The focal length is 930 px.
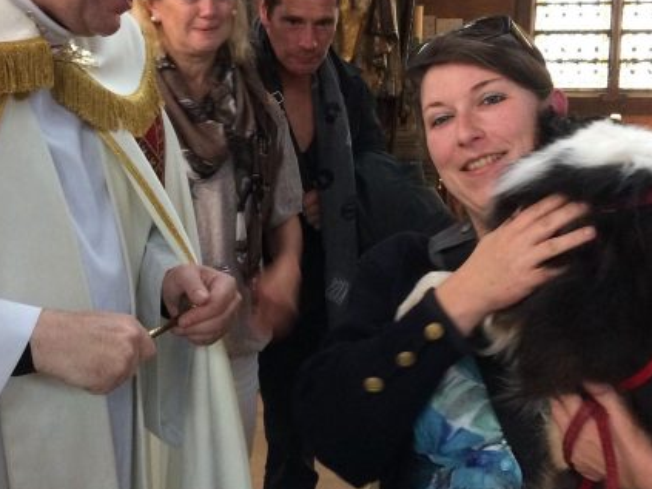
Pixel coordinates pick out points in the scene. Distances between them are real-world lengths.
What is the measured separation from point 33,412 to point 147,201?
0.40m

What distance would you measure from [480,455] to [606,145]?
47cm

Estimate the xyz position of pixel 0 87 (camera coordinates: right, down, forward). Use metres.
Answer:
(-0.47, -0.23, 1.31)

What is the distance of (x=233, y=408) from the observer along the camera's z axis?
1.63 m

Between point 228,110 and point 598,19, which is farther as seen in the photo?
point 598,19

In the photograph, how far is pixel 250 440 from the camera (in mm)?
2643

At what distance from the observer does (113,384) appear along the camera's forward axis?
124 cm

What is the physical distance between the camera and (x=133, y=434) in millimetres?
1575

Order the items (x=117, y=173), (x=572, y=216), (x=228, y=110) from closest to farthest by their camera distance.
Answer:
1. (x=572, y=216)
2. (x=117, y=173)
3. (x=228, y=110)

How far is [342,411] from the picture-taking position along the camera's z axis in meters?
1.31

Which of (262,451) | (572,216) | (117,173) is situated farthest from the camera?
(262,451)

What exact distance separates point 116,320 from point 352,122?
1.53 meters

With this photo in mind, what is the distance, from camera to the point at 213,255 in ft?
7.55

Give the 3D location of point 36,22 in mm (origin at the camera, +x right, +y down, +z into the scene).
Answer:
(-436, -334, 1366)

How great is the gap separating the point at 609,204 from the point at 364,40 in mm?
5254

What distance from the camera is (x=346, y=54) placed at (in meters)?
5.48

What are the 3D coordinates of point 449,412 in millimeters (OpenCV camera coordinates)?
(170, 233, 1326)

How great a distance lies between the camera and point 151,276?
161cm

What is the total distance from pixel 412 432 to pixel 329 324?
3.95 ft

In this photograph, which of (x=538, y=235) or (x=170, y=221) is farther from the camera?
(x=170, y=221)

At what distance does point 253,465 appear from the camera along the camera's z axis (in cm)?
357

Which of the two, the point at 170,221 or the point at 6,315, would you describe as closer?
the point at 6,315

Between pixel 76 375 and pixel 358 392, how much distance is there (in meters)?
0.38
